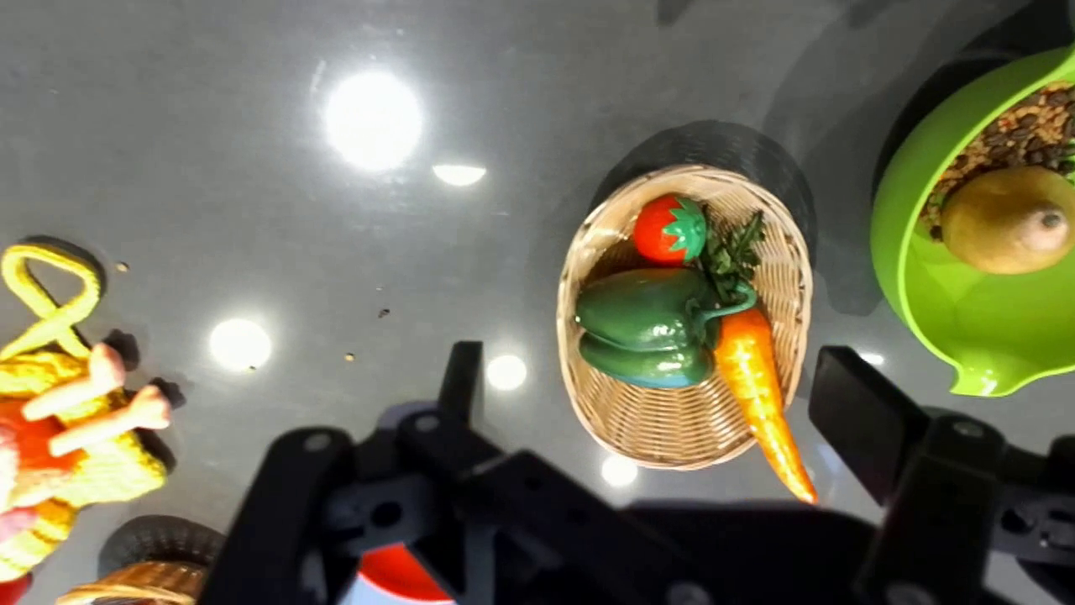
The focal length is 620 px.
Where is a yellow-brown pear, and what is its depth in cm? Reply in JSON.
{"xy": [1009, 211], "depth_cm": 34.3}
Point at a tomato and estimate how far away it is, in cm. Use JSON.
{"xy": [669, 225], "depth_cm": 37.0}
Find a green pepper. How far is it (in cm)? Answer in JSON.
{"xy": [647, 312], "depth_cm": 36.1}
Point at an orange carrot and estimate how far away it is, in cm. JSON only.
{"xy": [744, 349], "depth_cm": 40.1}
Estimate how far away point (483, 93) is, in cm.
37.9
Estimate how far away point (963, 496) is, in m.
0.091
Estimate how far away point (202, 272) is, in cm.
43.3
